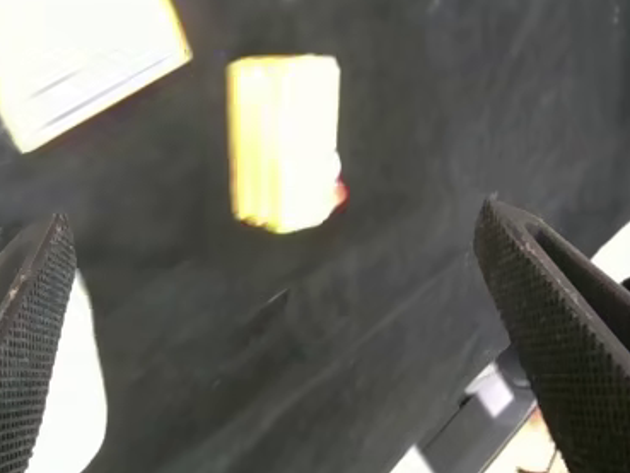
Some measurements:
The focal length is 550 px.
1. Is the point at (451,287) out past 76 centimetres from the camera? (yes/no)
No.
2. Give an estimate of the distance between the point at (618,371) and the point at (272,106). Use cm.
14.9
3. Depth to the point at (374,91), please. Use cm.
27.7
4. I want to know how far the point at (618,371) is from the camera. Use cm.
8.3
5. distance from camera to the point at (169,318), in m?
0.221
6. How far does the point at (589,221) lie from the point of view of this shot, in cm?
49.4
